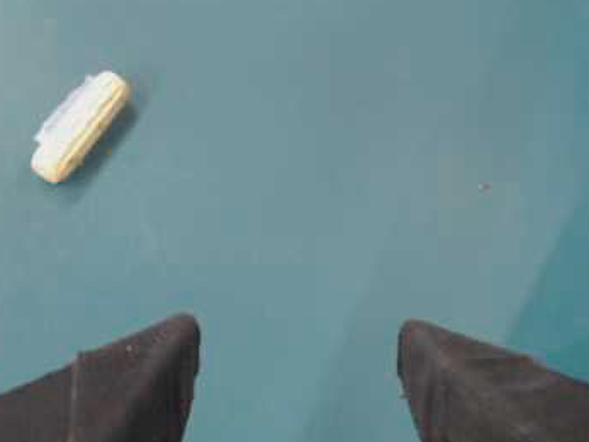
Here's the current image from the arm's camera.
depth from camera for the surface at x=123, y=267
Somewhere near 8.2 in.

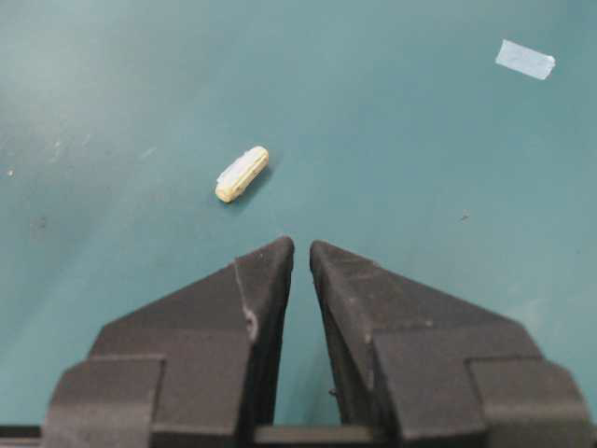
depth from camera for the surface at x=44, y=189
Somewhere near 7.8 in.

